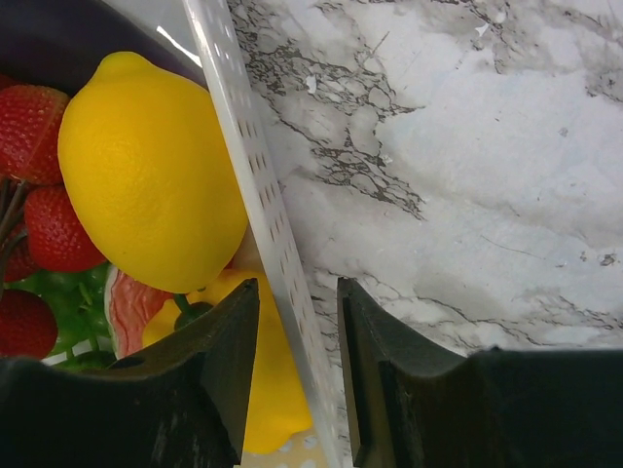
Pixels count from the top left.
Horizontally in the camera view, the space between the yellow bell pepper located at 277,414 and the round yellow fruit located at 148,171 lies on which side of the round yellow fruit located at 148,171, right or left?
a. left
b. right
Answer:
b.
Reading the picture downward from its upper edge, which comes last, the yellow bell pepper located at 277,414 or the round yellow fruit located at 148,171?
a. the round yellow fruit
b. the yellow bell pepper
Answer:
b.
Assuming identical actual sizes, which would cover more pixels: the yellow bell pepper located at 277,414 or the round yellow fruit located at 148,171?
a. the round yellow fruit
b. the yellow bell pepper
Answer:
a.
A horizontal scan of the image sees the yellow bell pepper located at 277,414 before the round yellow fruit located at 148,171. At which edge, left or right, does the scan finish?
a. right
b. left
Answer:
b.
